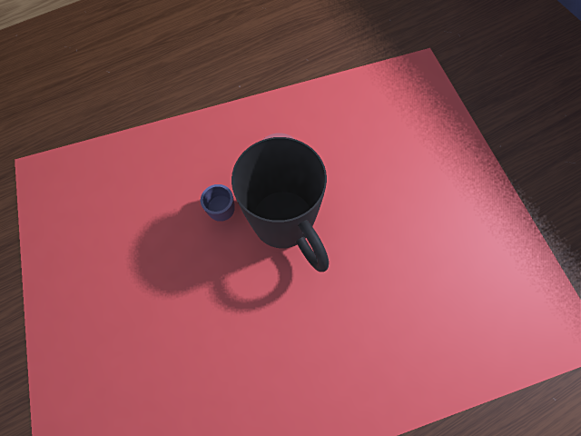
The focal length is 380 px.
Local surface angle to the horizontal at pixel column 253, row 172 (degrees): 86°
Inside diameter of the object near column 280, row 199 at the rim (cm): 8 centimeters
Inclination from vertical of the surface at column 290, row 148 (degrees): 3°
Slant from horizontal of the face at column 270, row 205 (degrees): 0°
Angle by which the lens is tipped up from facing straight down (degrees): 22°
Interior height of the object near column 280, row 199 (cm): 9 centimeters
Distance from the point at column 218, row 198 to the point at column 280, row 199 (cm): 7 centimeters
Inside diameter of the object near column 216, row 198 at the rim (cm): 3 centimeters
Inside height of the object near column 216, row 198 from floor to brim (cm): 2 centimeters
